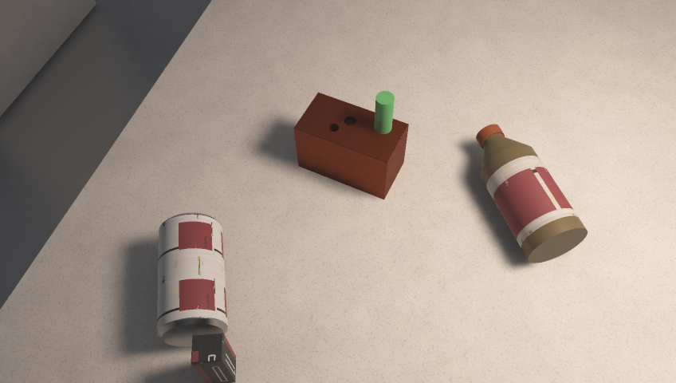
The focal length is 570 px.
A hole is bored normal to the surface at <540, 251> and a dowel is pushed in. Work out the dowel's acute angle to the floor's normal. 90°
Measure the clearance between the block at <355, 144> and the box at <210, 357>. 23 centimetres
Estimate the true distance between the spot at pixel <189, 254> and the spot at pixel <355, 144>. 21 centimetres
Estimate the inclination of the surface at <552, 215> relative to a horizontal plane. 9°
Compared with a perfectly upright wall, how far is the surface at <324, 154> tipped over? 0°
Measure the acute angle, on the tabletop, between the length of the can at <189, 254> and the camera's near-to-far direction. 8°
